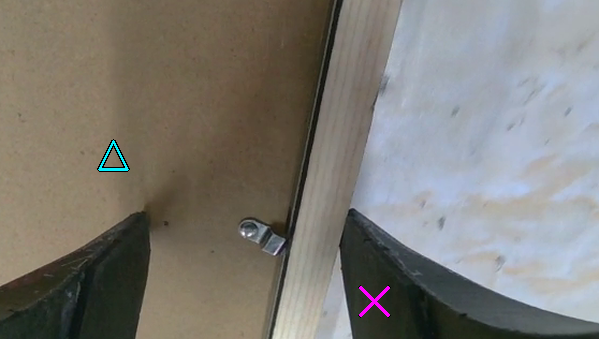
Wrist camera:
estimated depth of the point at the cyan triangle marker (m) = 0.138
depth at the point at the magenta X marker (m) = 0.109
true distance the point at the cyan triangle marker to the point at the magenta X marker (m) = 0.087
